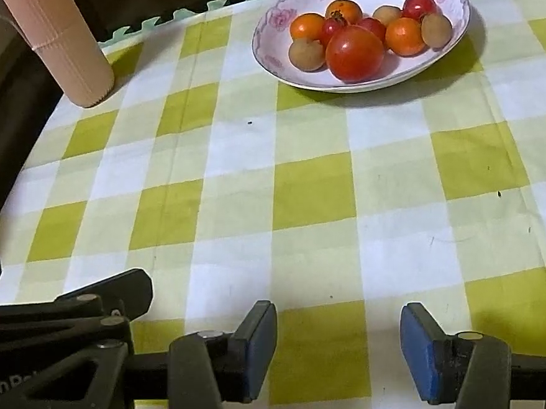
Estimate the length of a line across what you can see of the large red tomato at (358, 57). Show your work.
Real span ≈ 4.1 cm
Edges: (331, 41), (378, 69)
Apparent span = √((378 − 331)² + (69 − 41)²) = 55 px
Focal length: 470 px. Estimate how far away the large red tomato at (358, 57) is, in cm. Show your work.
Distance = focal length × real span / apparent span = 470 × 4.1 / 55 = 35.0 cm
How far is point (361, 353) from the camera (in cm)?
23.8
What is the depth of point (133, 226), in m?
0.324
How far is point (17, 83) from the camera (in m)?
0.431
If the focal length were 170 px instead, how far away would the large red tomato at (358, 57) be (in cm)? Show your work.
Distance = focal length × real span / apparent span = 170 × 4.1 / 55 = 12.7 cm
